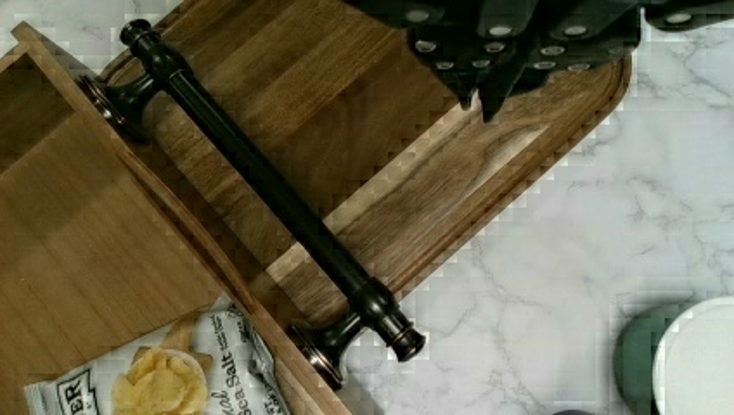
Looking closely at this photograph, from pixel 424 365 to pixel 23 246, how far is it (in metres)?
0.33

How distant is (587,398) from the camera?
41.6 cm

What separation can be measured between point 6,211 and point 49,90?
10.9cm

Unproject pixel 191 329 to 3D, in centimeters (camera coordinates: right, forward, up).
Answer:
(-12.8, 37.2, -8.9)

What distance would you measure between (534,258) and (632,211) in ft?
0.29

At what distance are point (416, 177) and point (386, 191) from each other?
27 millimetres

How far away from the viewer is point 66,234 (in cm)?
41.9

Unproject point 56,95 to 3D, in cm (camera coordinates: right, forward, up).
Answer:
(-24.1, 40.6, 8.0)

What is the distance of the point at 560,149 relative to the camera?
1.432 feet

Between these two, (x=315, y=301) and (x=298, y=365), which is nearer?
(x=298, y=365)

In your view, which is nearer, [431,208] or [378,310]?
[378,310]

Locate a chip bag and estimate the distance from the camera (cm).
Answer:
[165,381], 36.0 cm

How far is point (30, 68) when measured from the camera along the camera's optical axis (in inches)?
14.36

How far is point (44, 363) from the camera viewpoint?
1.326ft

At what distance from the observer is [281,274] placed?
16.68 inches

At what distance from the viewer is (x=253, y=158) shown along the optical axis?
374 mm

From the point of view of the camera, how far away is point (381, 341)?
425mm
